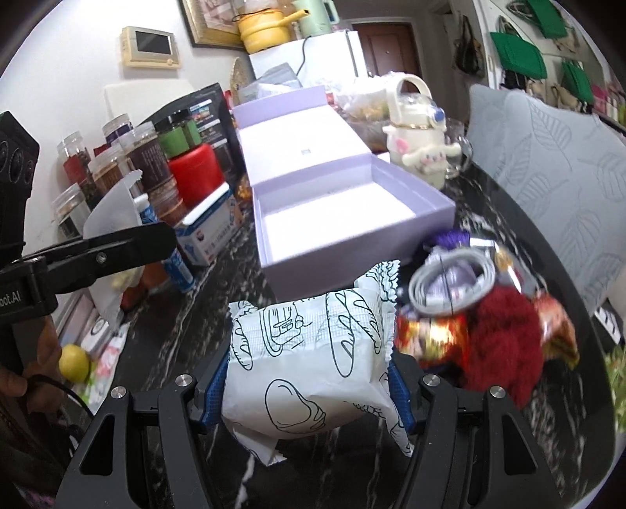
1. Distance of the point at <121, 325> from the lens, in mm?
It's roughly 284 mm from the lens.
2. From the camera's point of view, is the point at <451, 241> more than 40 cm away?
nope
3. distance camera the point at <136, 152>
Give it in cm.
25.4 cm.
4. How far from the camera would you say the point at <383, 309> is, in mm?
Close to 85 mm.
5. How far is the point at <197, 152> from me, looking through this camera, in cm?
I'd estimate 34.4 cm.
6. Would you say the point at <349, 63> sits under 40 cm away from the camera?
nope
